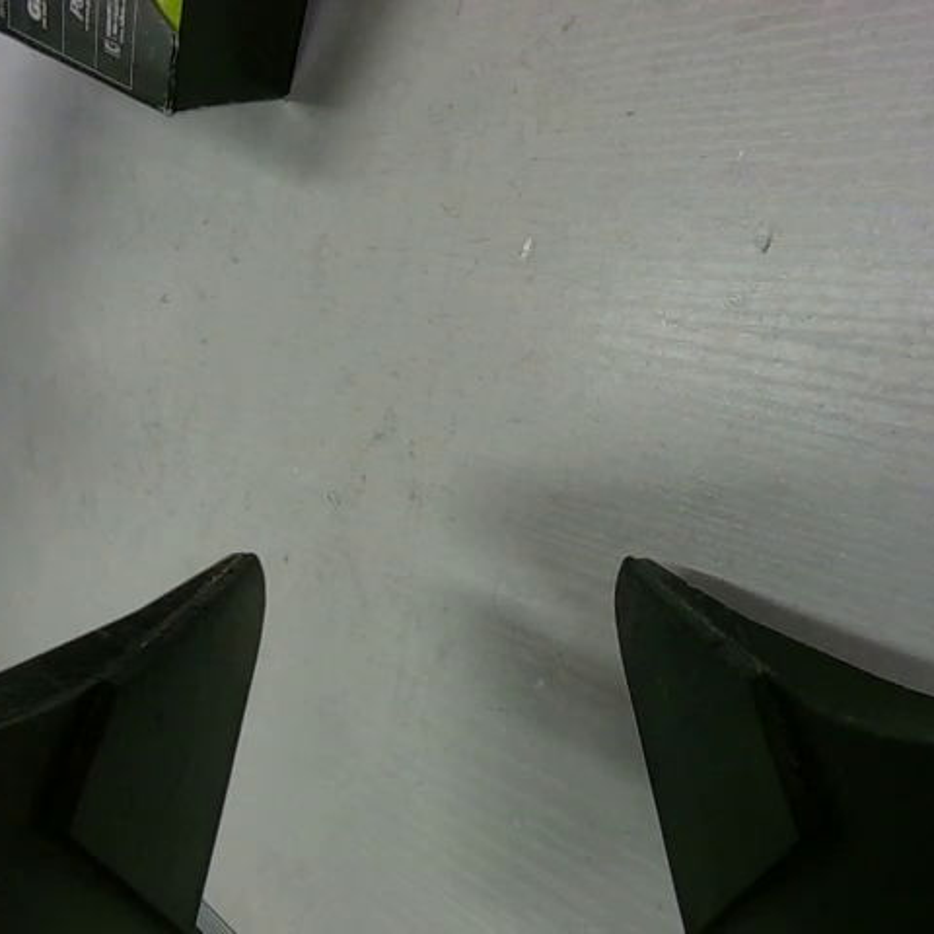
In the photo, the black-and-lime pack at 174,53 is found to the left of the gripper.
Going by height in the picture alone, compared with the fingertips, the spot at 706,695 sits lower.
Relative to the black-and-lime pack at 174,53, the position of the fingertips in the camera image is lower.
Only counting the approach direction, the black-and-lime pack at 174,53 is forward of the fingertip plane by 4.9 inches.
